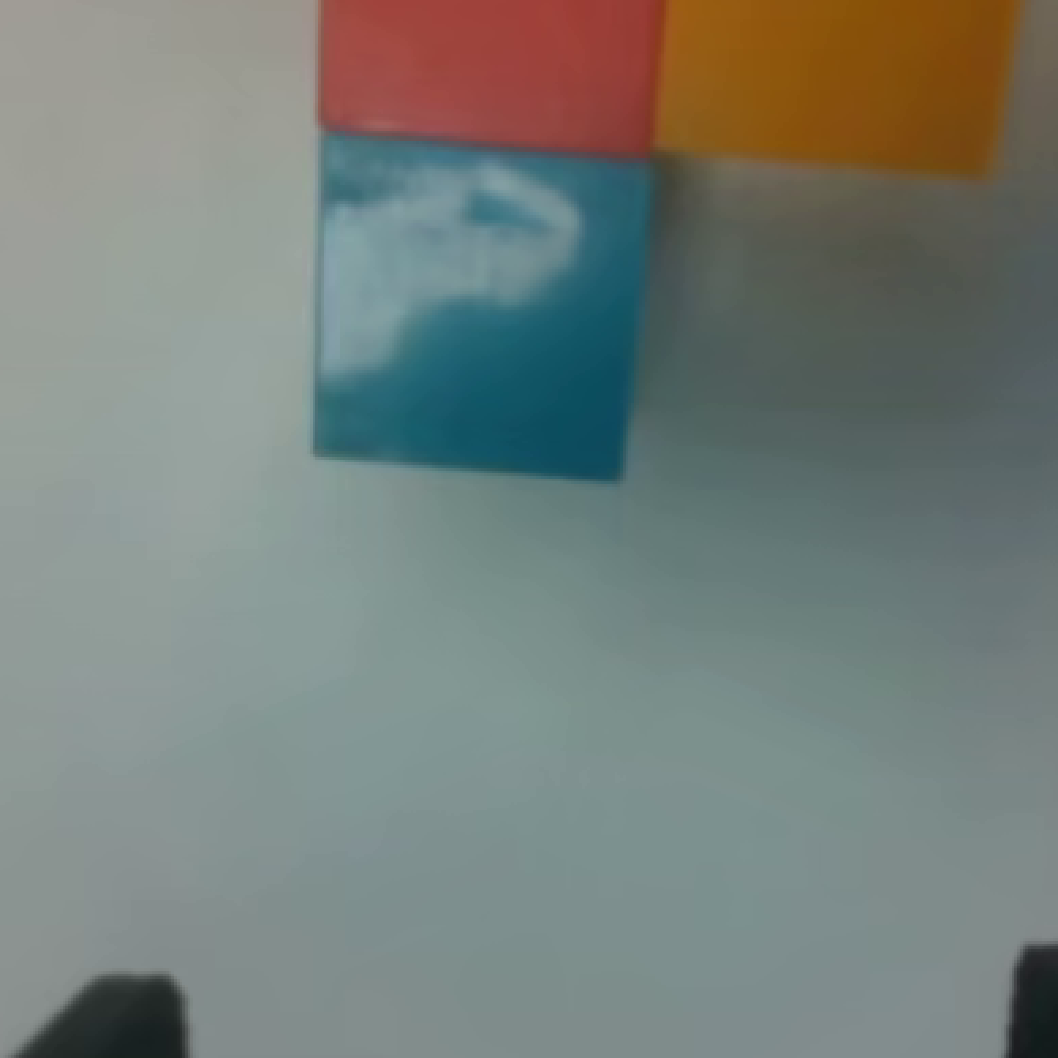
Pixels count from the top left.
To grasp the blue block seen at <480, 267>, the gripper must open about 3.9 centimeters.
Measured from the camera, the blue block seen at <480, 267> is 20.2 centimeters away.
